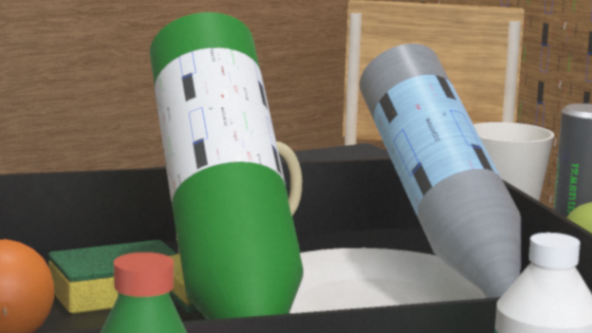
Operator: Which one is closer up, the can @ x=583, y=156 or pixel x=351, y=324?
Robot: pixel x=351, y=324
Operator: Could you work out the distance between the can @ x=583, y=156 and the bottle @ x=224, y=170? I need it in centimetres.
Robot: 45.2 centimetres
Operator: How far off is pixel x=146, y=209 from pixel x=467, y=271? I need it in centimetres.
Robot: 35.1 centimetres
Operator: Depth estimate for pixel x=467, y=271, please. I need it in centimetres.
Robot: 101.8 centimetres
Operator: How far apart are pixel x=368, y=299 and pixel x=108, y=217 in real space, point to point? I need it in centimetres.
Robot: 27.7 centimetres
Operator: Camera-to-bottle @ x=224, y=170 range? I need it in centimetres.
Robot: 95.6 centimetres
Operator: Quick one: pixel x=1, y=211 or pixel x=462, y=238, which is farther out from the camera?
Robot: pixel x=1, y=211
Operator: How far is pixel x=368, y=299 from where the picture was taken? I need it in centimetres.
Robot: 109.5 centimetres
